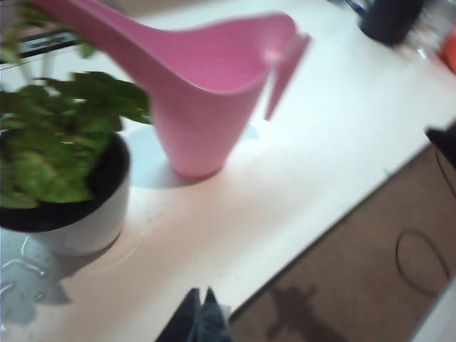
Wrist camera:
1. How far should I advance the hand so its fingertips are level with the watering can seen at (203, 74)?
about 34.9 centimetres
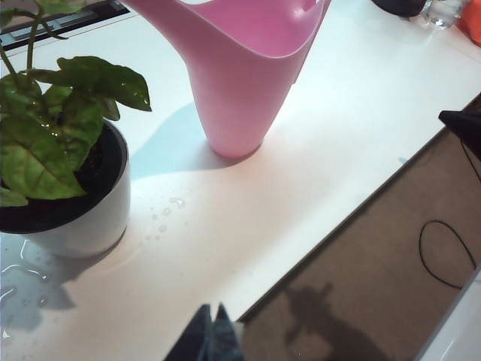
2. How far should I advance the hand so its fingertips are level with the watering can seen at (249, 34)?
about 38.7 centimetres
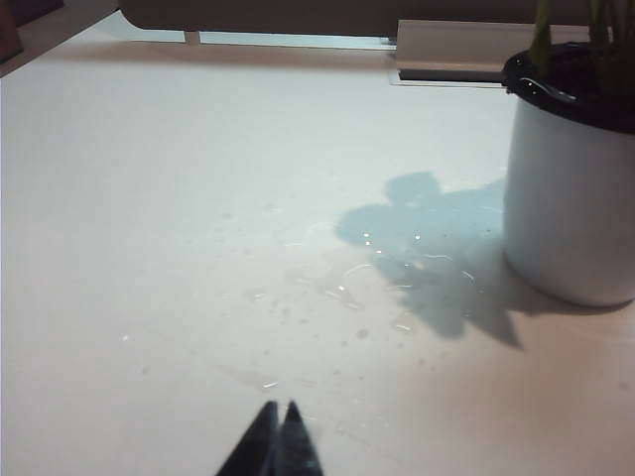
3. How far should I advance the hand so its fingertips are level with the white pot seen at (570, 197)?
about 15.1 centimetres
